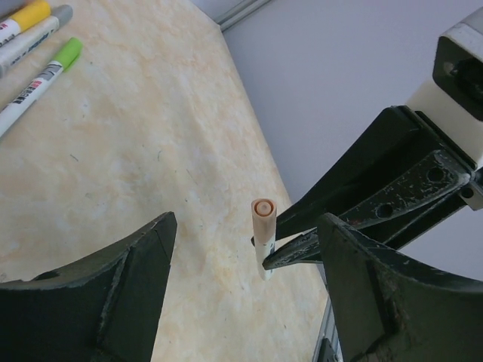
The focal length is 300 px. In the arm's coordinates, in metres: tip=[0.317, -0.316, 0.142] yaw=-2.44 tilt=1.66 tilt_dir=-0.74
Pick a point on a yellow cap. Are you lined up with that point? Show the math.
Yellow cap: at (34, 13)
Where the gripper would land, going straight down: (247, 219)
Error right in the picture: about -0.146 m
Error up in the picture: about 0.155 m
Picture right, in the arm's axes = (cos(yaw), sin(yaw)) = (cos(-2.44), sin(-2.44)) = (-0.764, -0.645)
Picture up, in the arm's axes = (-sin(yaw), cos(yaw)) = (0.645, -0.764)
Move = error right * picture right + error up * picture up = -0.146 * (-0.764, -0.645) + 0.155 * (0.645, -0.764) = (0.212, -0.024) m
New position = tip + move = (0.317, -0.316) + (0.212, -0.024) = (0.529, -0.340) m
Distance to move = sqrt(0.212^2 + (-0.024)^2) = 0.213 m
Lined up (within 0.02 m)? 0.213 >= 0.02, so no
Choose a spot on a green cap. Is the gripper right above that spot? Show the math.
Green cap: at (69, 53)
Where the gripper would land, going straight down: (247, 219)
Error right in the picture: about -0.112 m
Error up in the picture: about 0.155 m
Picture right, in the arm's axes = (cos(yaw), sin(yaw)) = (cos(-2.44), sin(-2.44)) = (-0.764, -0.645)
Picture up, in the arm's axes = (-sin(yaw), cos(yaw)) = (0.645, -0.764)
Move = error right * picture right + error up * picture up = -0.112 * (-0.764, -0.645) + 0.155 * (0.645, -0.764) = (0.186, -0.046) m
New position = tip + move = (0.317, -0.316) + (0.186, -0.046) = (0.503, -0.362) m
Distance to move = sqrt(0.186^2 + (-0.046)^2) = 0.192 m
Lined up (within 0.02 m)? 0.192 >= 0.02, so no
